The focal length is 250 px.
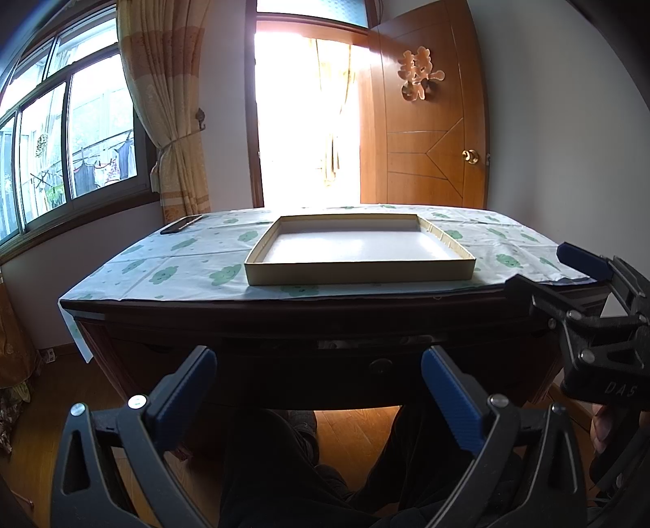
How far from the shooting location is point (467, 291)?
0.256m

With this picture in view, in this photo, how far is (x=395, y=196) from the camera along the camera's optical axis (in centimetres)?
122.3

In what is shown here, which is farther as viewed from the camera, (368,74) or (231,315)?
(368,74)

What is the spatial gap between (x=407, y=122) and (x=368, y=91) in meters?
0.405

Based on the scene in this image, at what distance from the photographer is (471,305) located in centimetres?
24.5

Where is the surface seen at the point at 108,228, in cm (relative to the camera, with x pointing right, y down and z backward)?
(-104.0, -25.0, -90.0)

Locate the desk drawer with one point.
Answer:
(365, 365)

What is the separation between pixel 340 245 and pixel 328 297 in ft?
0.562

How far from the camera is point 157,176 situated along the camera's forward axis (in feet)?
2.902

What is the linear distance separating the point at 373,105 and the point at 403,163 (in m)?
0.419

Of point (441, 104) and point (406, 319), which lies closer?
point (406, 319)

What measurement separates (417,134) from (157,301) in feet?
3.880

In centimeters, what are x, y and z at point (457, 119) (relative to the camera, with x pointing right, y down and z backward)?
(56.1, -63.7, -73.8)

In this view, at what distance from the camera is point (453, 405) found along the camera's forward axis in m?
0.067

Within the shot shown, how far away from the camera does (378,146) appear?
1.224 meters

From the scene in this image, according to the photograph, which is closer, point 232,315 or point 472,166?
point 232,315

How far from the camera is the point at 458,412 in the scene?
0.207 feet

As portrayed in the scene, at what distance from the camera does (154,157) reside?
881 mm
